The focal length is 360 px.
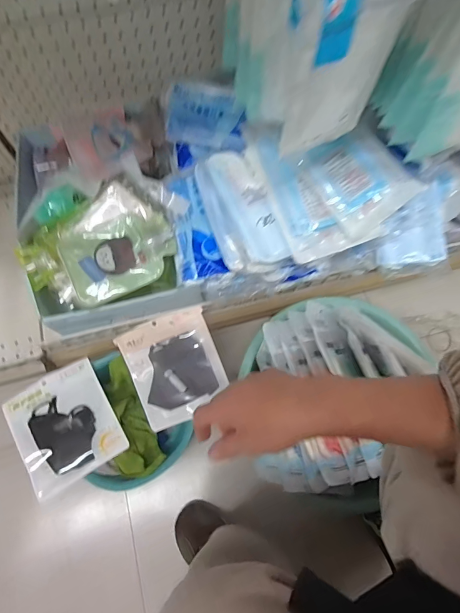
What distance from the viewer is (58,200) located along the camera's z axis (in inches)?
22.52

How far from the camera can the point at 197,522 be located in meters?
0.650

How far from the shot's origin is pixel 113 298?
56.3cm

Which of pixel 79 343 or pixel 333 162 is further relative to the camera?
pixel 79 343

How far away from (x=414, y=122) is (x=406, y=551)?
46.4 centimetres

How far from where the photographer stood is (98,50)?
1.907 feet

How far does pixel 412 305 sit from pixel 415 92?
22.73 inches

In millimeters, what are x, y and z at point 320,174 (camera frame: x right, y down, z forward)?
(136, -199, 541)

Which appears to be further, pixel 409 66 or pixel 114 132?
pixel 114 132

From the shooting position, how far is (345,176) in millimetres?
542

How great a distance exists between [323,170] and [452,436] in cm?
41.4

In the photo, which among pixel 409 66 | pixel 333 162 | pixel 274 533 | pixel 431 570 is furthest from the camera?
pixel 274 533

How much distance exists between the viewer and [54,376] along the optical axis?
651mm

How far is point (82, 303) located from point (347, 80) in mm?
448

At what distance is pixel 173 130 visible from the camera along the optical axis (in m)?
0.612

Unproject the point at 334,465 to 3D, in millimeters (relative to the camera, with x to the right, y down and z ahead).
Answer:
(157, 241, 542)

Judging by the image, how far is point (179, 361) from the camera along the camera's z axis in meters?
0.652

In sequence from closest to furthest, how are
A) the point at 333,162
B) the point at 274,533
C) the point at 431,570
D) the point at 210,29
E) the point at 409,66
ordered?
the point at 431,570
the point at 409,66
the point at 333,162
the point at 210,29
the point at 274,533

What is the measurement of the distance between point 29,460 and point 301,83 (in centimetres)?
69.8

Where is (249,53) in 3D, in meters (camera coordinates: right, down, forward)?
(0.023, -0.300, 0.426)

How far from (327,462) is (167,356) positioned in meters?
0.318

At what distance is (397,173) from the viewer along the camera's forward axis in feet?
1.828

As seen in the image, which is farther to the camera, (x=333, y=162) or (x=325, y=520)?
(x=325, y=520)
